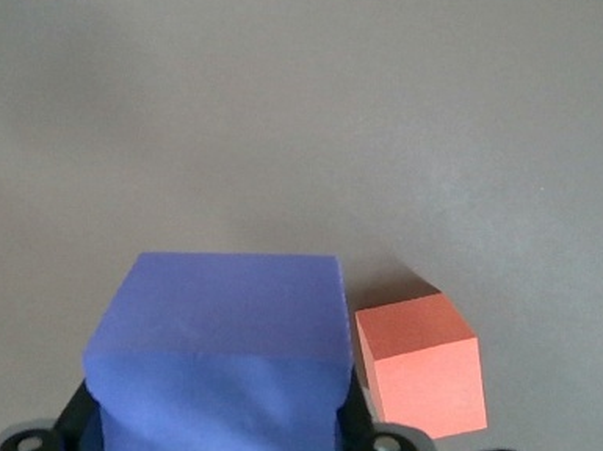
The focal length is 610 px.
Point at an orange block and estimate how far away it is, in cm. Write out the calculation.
Pixel: (418, 345)
Endpoints: (410, 301), (438, 437)
Apparent size = sqrt((438 - 410)^2 + (437 - 301)^2) = 139 px
Real size: about 8.2 cm
Distance = focal length * real size / apparent size = 610 * 8.2 / 139 = 36.0 cm
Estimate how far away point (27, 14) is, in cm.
34.6
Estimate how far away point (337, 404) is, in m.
0.130
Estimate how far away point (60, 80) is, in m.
0.356
